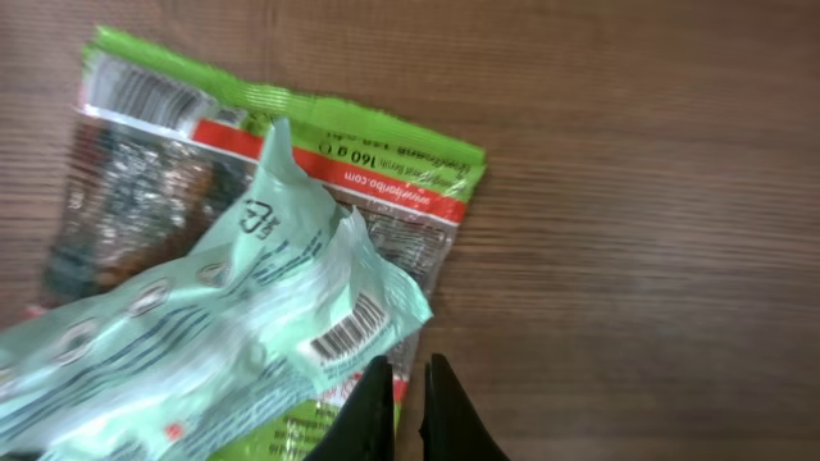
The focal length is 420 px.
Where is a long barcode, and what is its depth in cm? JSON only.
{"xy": [354, 331], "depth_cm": 14.5}
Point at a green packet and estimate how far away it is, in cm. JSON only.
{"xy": [163, 364], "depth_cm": 12.6}
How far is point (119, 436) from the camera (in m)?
0.131
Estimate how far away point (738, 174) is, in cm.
18.5
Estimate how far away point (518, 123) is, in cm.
17.1
